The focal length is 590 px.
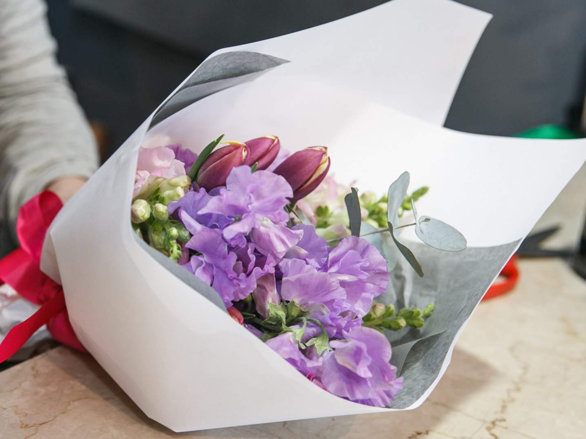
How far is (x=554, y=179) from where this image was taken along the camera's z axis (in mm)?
443

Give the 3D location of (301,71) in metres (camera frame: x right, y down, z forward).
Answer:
(0.01, -0.11, 0.45)

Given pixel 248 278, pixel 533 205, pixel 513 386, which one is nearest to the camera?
pixel 248 278

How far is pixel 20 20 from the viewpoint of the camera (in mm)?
828

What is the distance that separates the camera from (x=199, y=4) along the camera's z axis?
1.64 metres

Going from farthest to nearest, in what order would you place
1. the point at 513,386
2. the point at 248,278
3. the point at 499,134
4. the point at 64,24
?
1. the point at 64,24
2. the point at 499,134
3. the point at 513,386
4. the point at 248,278

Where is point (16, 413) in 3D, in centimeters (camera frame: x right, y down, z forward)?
(-21, 15, 44)

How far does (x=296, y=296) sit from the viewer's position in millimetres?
377

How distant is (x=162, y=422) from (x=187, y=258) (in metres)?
0.12

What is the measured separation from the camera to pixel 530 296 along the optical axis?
70 cm

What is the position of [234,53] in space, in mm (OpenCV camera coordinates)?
(-37, -106, 373)

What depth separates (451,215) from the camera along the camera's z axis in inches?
19.3

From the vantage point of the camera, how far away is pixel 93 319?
1.32 ft

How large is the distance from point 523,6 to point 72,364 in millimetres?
1042

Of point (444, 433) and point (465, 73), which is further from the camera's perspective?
point (465, 73)

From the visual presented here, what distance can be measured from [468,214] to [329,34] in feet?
0.60

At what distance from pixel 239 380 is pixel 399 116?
27cm

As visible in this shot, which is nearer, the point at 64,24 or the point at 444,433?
the point at 444,433

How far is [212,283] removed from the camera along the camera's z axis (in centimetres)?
37

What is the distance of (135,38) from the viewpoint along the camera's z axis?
2001 millimetres

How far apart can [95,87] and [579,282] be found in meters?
1.97

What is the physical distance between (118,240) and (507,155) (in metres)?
0.31

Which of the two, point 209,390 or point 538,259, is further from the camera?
point 538,259
